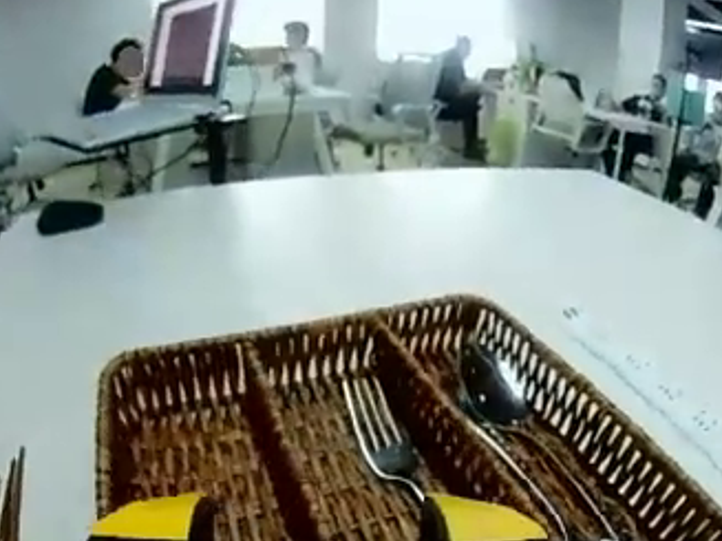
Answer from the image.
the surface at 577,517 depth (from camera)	20.2 centimeters
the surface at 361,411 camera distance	26.8 centimeters
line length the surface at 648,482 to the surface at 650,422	10.0 centimeters
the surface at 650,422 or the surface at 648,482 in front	the surface at 648,482
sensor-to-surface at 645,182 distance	336.8 centimeters
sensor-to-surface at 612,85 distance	483.9 centimeters
